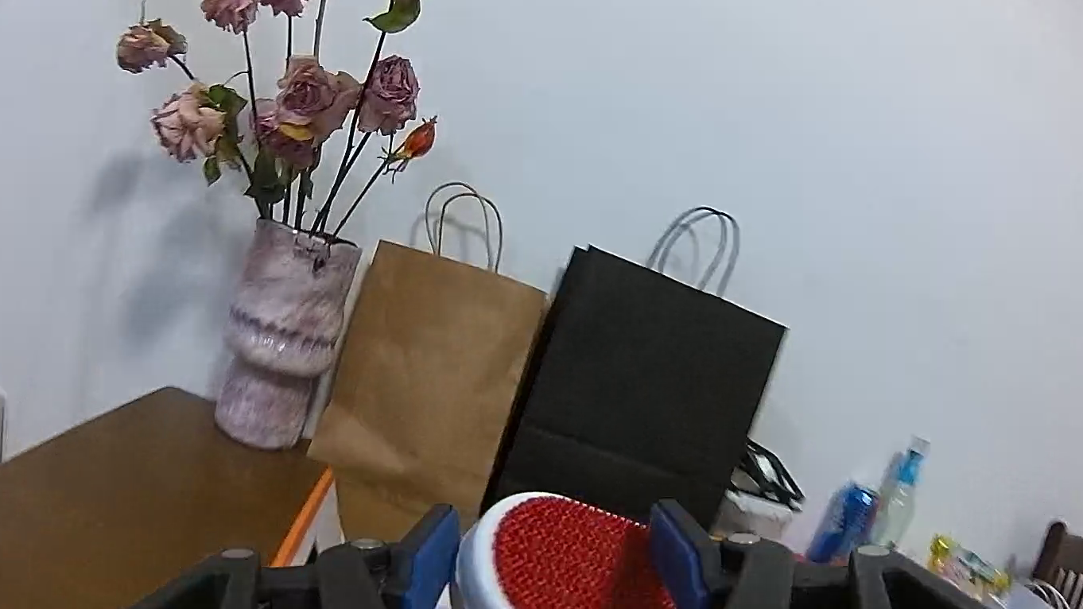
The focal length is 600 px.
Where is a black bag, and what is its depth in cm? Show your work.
Position in the image: (647, 374)
Edges: (526, 374), (744, 448)
Apparent size = √((744 - 526)² + (448 - 374)²) = 230 px
Physical size ≈ 25.9 cm
Depth = focal length · physical size / apparent size = 600 · 25.9 / 230 = 67.6 cm
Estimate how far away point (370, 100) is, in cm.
47.2
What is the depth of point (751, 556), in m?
0.098
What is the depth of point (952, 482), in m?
0.837
